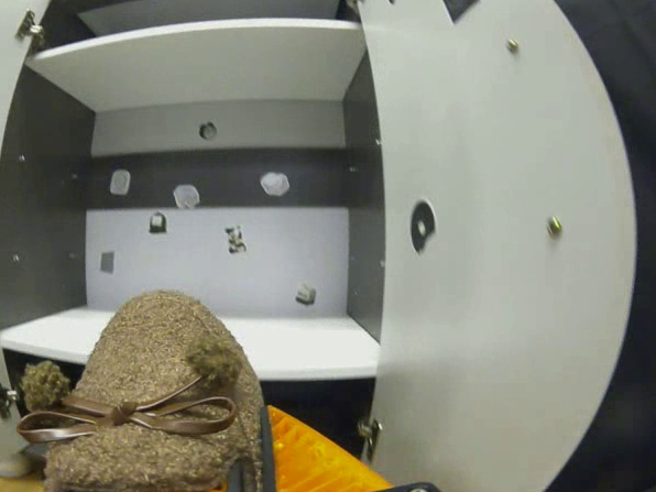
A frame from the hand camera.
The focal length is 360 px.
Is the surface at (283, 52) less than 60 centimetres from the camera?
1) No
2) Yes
2
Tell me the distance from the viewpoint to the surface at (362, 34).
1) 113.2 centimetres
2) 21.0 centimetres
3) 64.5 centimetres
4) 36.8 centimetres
4
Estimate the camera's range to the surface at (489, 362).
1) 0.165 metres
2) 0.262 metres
1
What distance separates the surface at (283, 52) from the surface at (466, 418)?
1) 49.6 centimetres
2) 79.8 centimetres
1
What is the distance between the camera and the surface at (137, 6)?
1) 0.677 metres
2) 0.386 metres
2
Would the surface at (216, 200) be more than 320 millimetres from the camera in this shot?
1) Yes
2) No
1
